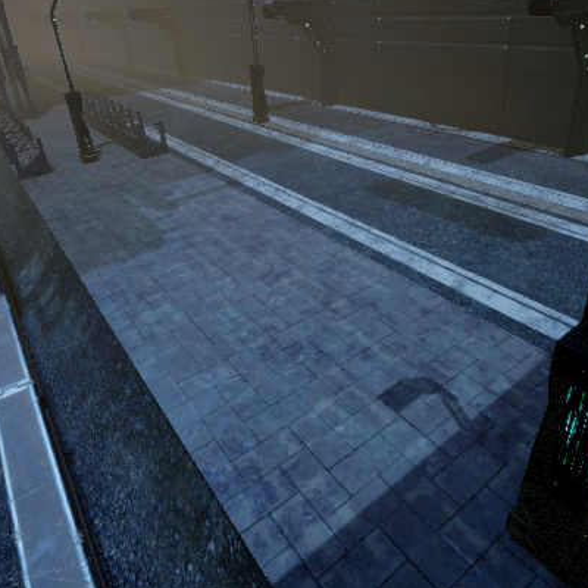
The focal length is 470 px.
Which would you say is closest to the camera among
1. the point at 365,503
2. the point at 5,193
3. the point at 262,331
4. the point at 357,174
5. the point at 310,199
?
the point at 365,503

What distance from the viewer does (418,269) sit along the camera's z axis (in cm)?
938

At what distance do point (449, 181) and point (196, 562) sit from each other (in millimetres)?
11107

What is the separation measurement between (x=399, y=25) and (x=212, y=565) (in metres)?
19.1

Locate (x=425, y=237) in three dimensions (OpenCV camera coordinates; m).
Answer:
(2.97, -1.33, 10.47)

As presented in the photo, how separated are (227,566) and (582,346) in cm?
426

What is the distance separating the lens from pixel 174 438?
261 inches

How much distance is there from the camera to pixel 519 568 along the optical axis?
489 cm

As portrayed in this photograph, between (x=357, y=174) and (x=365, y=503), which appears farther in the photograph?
(x=357, y=174)

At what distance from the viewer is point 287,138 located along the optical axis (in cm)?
1796

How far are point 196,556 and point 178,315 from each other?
3958mm

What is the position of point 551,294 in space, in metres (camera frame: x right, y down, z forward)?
(4.60, -0.04, 8.39)

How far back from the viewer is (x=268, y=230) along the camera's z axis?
1131cm

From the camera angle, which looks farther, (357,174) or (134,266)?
(357,174)

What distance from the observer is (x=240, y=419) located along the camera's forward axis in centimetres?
661

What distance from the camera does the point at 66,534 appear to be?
5.90 m

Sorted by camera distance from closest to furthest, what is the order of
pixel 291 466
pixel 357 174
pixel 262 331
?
1. pixel 291 466
2. pixel 262 331
3. pixel 357 174

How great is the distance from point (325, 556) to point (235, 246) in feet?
22.7

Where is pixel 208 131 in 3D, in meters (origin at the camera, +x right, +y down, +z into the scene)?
(-3.74, -7.15, 19.75)

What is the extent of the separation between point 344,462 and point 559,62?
46.8ft

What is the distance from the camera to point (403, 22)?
17546 mm

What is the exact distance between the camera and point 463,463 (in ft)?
19.1

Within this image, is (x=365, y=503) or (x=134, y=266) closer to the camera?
(x=365, y=503)
